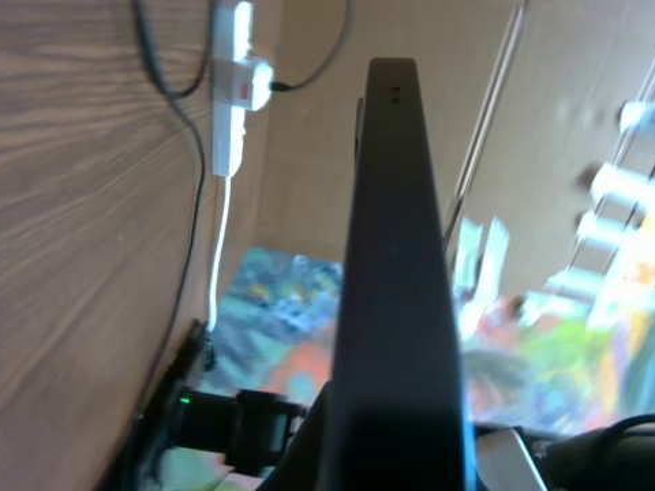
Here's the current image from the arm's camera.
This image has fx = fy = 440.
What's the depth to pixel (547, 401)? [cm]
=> Pixel (547, 401) sits about 123 cm away.
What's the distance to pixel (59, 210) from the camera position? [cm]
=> Looks like 27 cm.
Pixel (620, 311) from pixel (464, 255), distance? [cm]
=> Estimated: 45 cm.
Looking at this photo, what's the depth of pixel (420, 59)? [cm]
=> It's 86 cm away.
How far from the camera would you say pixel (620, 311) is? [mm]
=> It's 1085 mm away.
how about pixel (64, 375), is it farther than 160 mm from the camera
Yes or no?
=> yes
